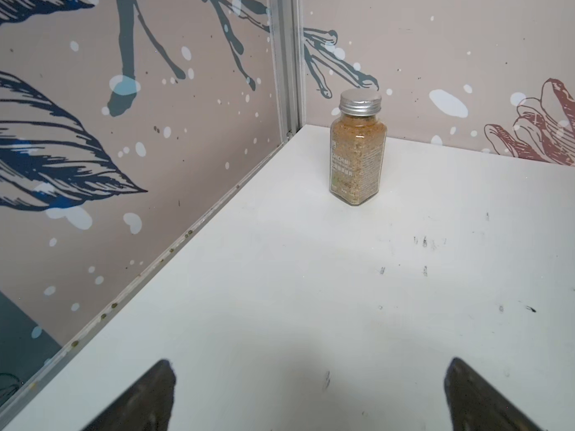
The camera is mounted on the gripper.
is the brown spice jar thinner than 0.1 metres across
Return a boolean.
True
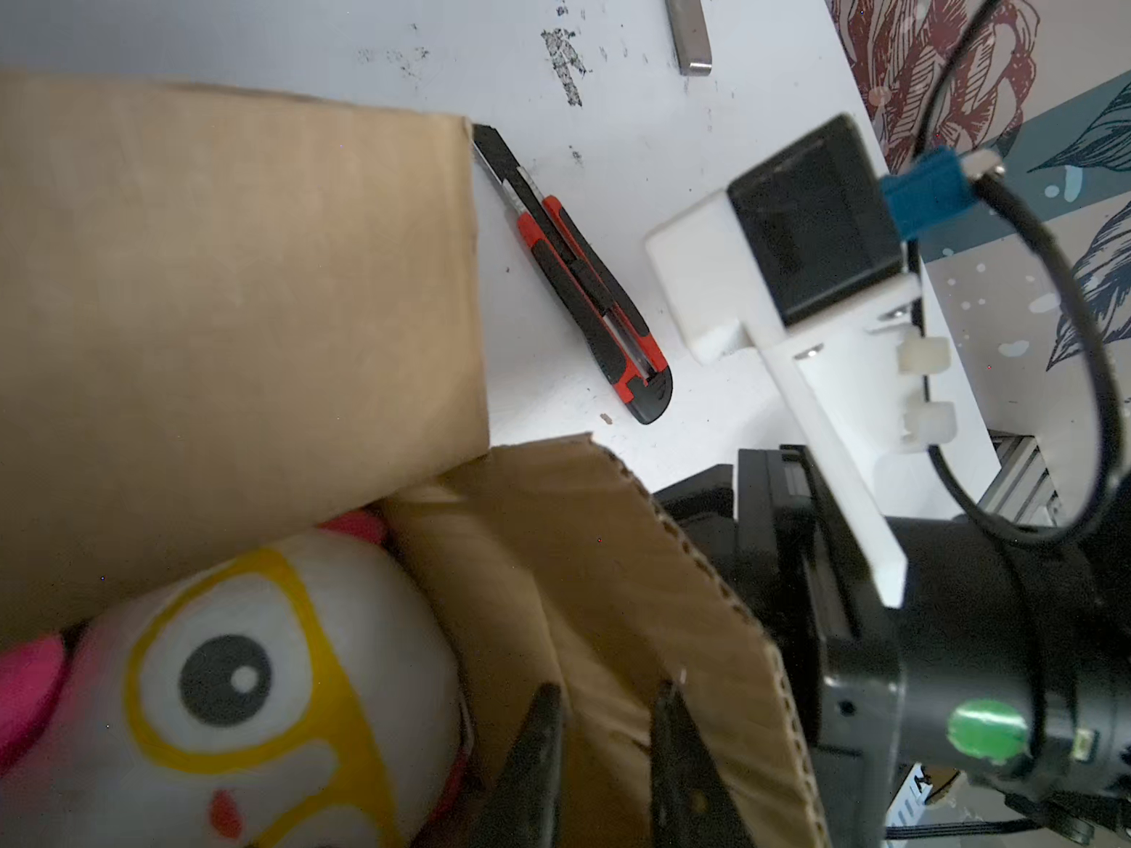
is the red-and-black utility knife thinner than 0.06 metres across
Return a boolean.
True
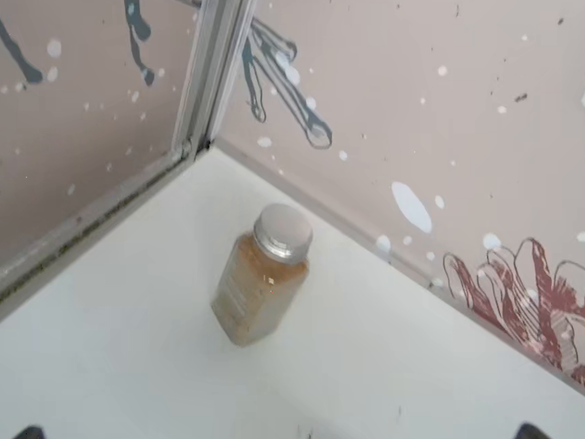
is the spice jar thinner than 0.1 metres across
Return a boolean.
True
